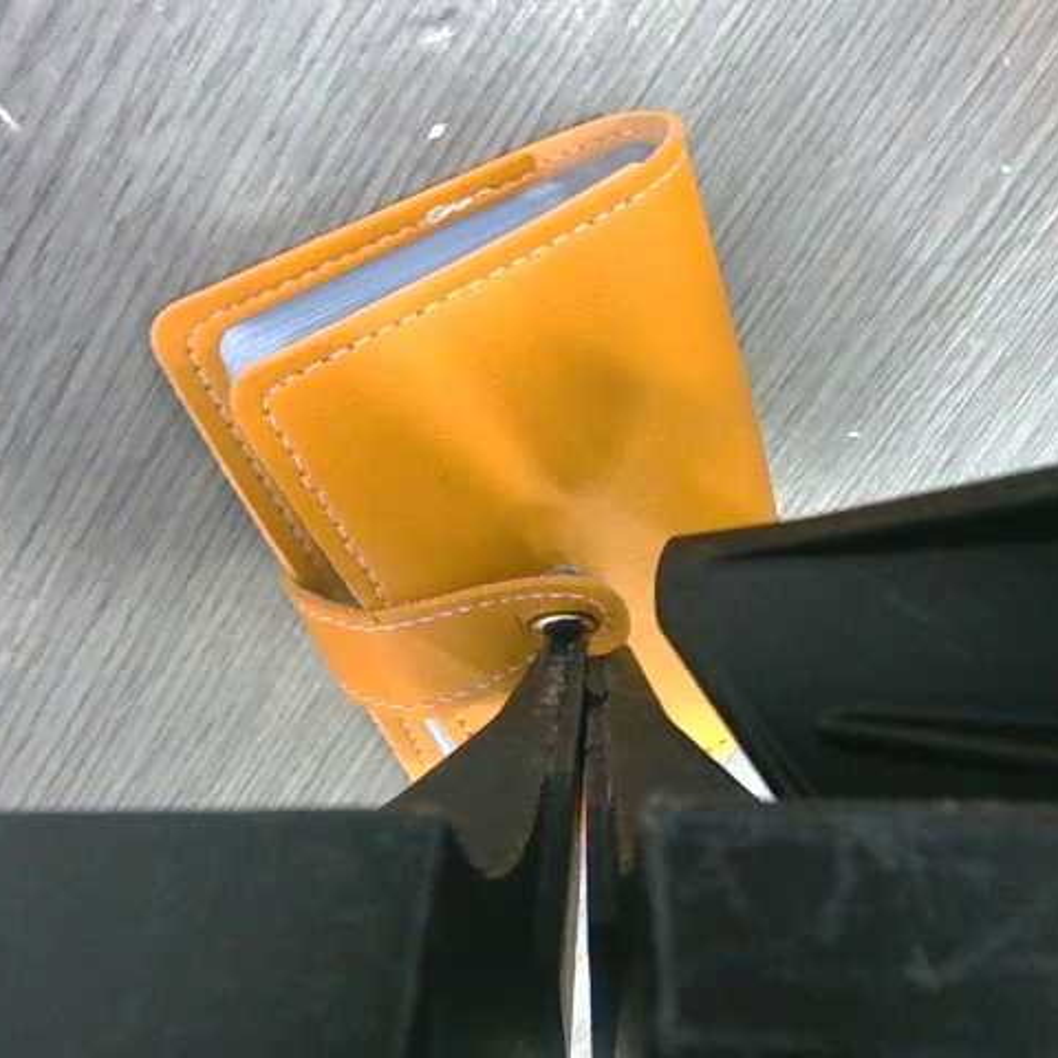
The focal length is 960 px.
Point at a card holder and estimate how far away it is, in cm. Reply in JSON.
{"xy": [459, 380], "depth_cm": 12.0}
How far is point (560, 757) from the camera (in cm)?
9.1
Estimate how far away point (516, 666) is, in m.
0.133
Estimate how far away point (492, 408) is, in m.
0.124
